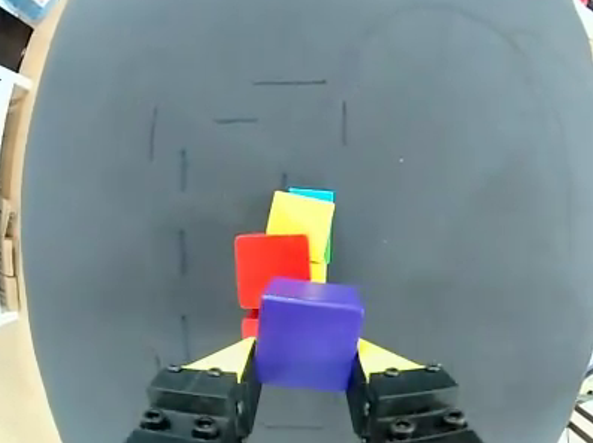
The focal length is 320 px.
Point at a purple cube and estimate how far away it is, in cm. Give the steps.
Location: (309, 333)
Endpoints: (256, 328), (357, 341)
Size in pixels = sqrt((357 - 256)^2 + (341 - 328)^2) = 102 px
Real size: about 3.1 cm
Depth = focal length * real size / size in pixels = 320 * 3.1 / 102 = 9.7 cm
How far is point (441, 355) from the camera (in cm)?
24.2
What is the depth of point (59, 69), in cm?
24.4
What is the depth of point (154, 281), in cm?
24.6
